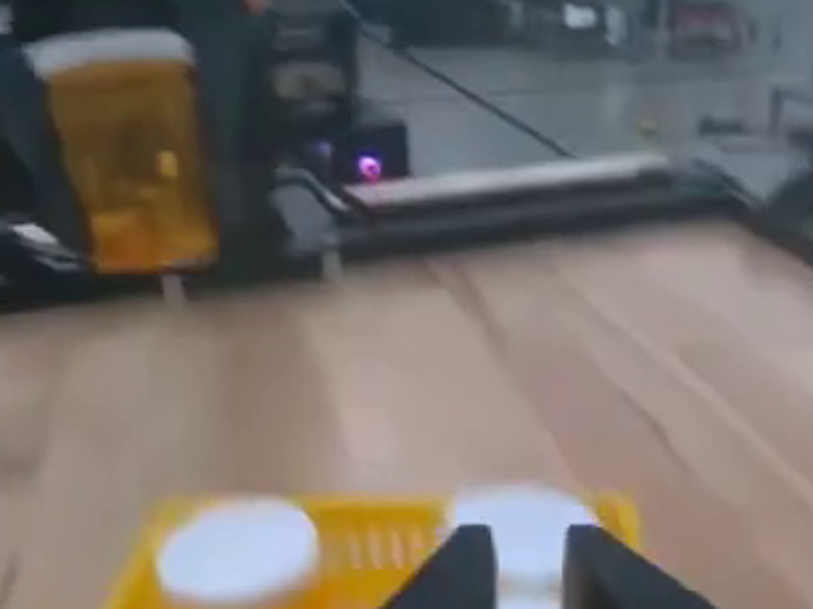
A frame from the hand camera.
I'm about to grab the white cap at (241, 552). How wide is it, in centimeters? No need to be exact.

5

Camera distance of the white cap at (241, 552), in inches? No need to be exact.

10

